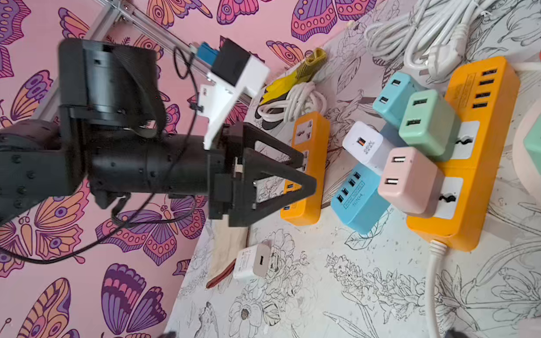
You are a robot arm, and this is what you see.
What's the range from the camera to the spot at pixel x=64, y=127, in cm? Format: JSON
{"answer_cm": 26.0}
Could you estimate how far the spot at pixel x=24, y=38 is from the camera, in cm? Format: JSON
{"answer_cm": 71.9}
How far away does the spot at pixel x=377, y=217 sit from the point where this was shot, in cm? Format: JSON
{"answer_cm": 30.8}
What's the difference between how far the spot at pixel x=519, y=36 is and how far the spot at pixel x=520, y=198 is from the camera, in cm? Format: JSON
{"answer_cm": 5.7}
